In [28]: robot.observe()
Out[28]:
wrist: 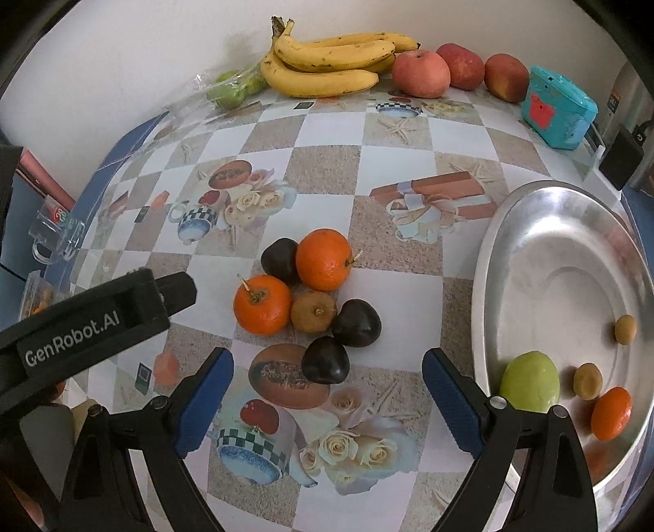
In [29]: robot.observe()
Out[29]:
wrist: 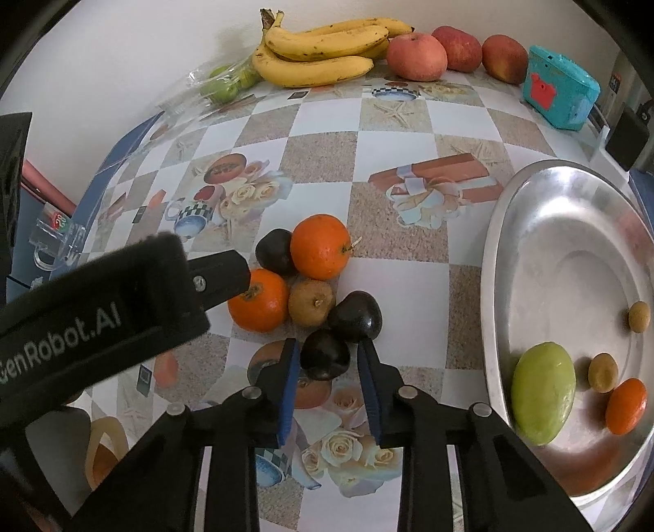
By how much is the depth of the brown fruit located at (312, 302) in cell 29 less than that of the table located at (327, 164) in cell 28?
7.7cm.

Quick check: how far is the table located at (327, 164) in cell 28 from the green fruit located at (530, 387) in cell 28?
21.8cm.

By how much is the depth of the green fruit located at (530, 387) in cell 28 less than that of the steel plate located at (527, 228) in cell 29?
3.8cm.

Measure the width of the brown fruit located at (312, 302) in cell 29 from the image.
2.3cm.

